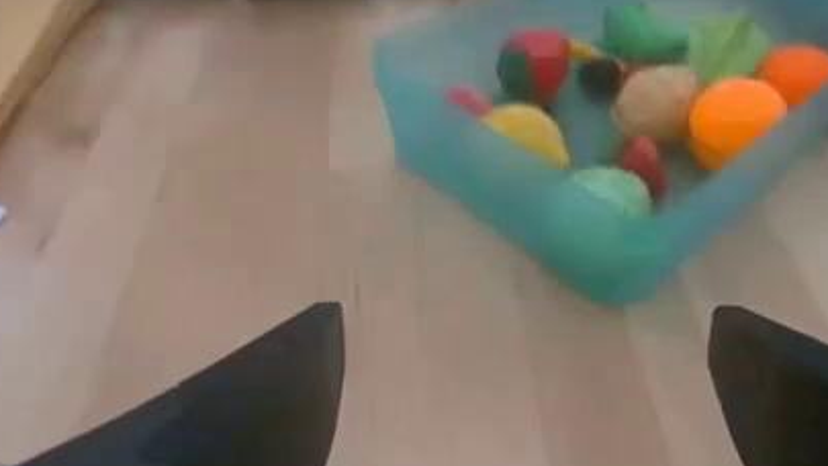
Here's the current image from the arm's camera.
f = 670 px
<question>how much further does the gripper need to advance to be level with the tray at x=481, y=152
(Unit: millimetres) Just the number.</question>
<answer>217</answer>
<question>Is my end effector aligned on the tray at x=481, y=152 inside 40 millimetres?</question>
<answer>Yes.</answer>
